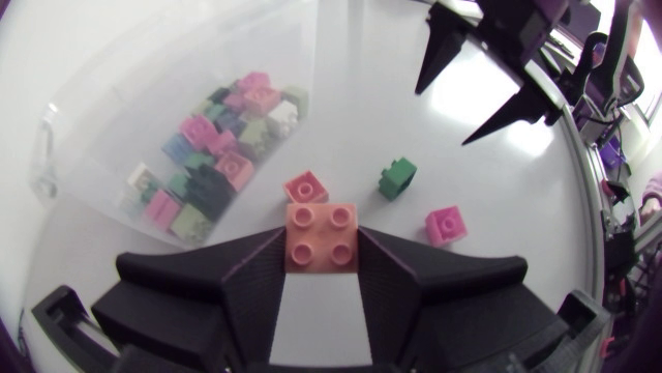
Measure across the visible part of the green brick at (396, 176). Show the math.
Actual span ≈ 4.1 cm
Opposite edges: (381, 192), (410, 163)
Apparent span = √((410 − 381)² + (192 − 163)²) = 41 px
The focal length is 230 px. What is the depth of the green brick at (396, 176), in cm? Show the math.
Distance = focal length × actual span ÷ apparent span = 230 × 4.1 ÷ 41 = 23.0 cm
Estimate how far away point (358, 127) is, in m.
0.288
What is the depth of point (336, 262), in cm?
9.3
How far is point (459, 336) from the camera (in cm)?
2.9
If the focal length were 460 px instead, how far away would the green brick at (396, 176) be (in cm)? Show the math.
Distance = focal length × actual span ÷ apparent span = 460 × 4.1 ÷ 41 = 46.0 cm
